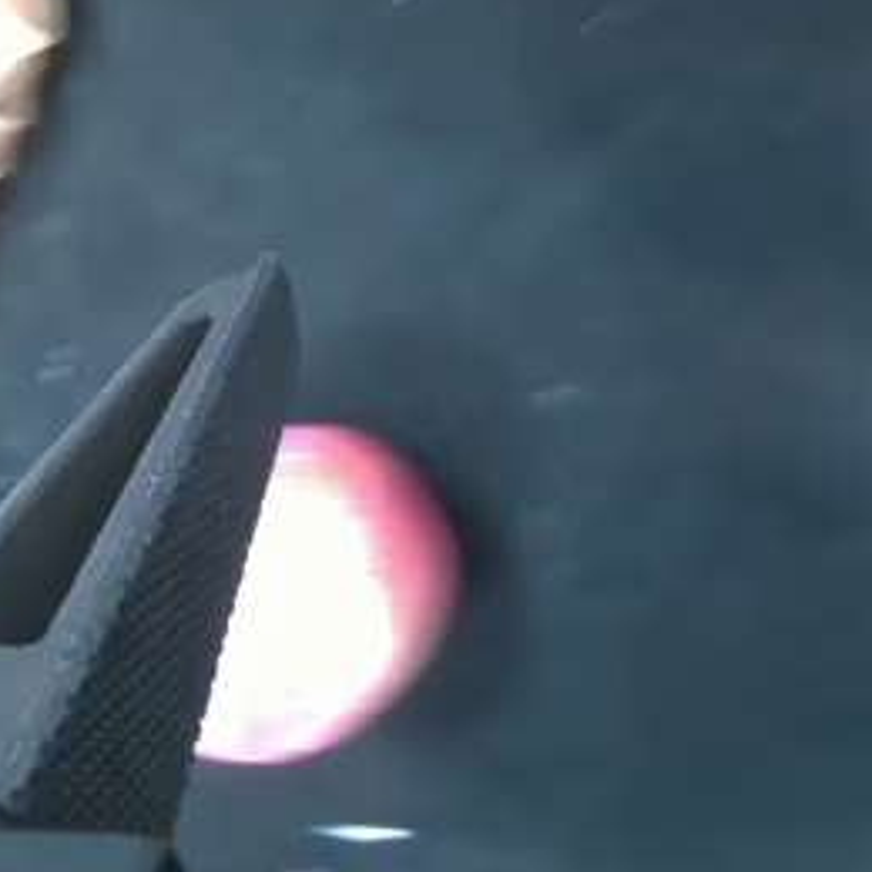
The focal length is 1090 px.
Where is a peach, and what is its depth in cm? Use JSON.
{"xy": [323, 585], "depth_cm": 22.7}
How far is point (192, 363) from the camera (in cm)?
11.1
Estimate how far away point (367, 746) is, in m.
0.295
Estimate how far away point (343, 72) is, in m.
0.255
